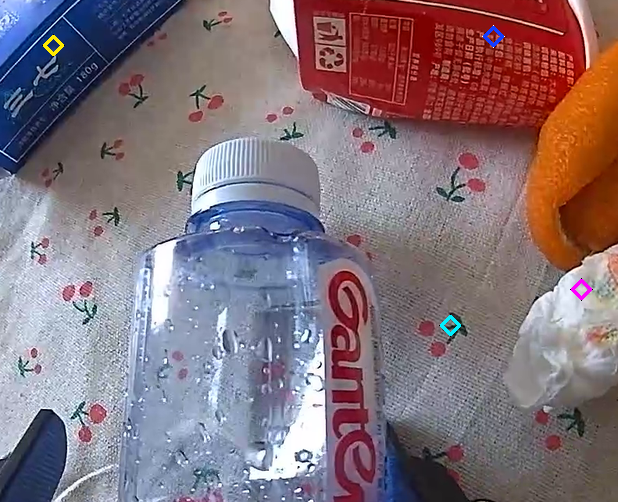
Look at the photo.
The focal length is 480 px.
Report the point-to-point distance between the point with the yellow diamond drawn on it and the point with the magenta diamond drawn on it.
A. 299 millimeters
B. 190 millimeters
B
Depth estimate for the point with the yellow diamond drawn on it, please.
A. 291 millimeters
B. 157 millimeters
B
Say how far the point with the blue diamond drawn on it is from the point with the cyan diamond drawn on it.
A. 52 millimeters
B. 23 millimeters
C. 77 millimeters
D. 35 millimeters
C
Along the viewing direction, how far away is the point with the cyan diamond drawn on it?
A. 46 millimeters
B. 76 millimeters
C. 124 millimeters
C
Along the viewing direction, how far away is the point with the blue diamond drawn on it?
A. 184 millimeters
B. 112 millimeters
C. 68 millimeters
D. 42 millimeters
B
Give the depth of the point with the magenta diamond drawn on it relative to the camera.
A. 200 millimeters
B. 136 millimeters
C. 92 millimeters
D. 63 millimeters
C
